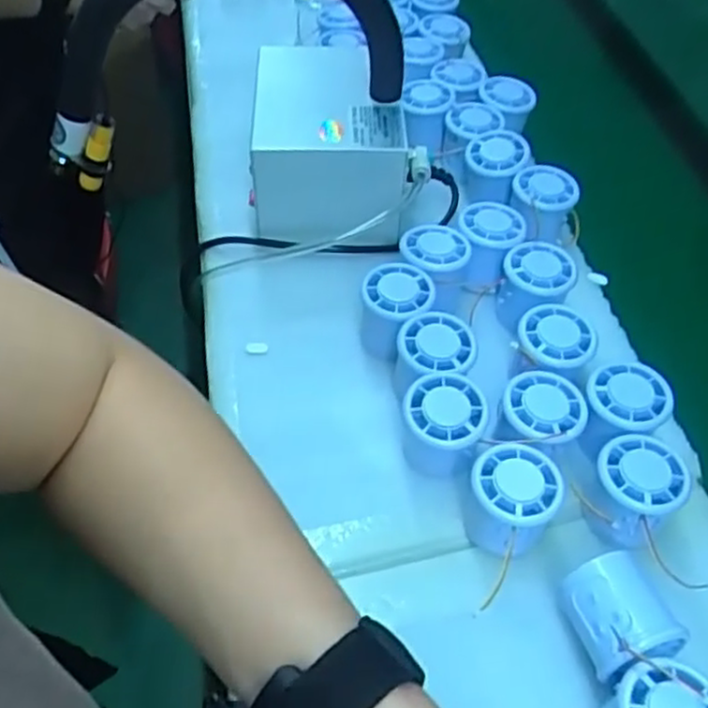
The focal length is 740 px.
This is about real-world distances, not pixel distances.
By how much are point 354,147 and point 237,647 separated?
446 mm

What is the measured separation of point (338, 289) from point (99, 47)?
0.308 meters

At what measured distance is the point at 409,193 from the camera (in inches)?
24.56

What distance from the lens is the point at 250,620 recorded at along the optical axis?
0.761ft

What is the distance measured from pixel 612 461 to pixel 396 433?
0.151m

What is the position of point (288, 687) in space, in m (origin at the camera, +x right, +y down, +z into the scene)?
(-0.020, 0.102, 0.226)

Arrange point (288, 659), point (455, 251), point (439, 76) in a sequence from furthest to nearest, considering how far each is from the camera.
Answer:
point (439, 76)
point (455, 251)
point (288, 659)

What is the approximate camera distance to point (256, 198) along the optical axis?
2.098 feet

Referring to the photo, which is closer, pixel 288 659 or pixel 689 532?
pixel 288 659

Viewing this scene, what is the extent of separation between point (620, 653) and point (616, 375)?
7.52 inches

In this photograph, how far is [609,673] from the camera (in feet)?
1.340

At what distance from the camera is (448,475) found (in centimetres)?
52.4

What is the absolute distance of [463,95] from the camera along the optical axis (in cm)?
74.2

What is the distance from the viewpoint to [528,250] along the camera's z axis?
59.4 centimetres

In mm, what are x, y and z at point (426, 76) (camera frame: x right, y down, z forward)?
(74, -284, 757)

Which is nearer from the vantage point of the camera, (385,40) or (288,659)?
(288,659)

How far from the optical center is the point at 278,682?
0.227 meters

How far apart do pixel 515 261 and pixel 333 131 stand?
184 mm

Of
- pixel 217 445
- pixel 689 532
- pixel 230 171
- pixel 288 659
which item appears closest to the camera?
pixel 288 659

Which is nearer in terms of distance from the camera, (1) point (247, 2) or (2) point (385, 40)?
(2) point (385, 40)

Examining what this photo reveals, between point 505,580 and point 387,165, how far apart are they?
334 mm

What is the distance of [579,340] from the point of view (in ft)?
1.757

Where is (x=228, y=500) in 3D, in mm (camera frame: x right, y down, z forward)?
(-44, 51, 259)
